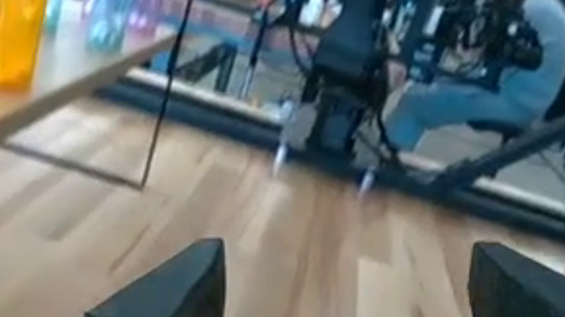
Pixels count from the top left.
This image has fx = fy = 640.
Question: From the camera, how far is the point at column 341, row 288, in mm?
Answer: About 515 mm.

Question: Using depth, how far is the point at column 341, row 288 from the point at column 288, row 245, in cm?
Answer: About 6.9 cm.

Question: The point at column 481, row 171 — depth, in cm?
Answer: About 76.1 cm.

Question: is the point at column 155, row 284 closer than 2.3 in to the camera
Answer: No.

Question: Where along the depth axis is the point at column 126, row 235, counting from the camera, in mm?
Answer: About 498 mm.

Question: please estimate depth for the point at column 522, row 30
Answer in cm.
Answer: About 202.8 cm.

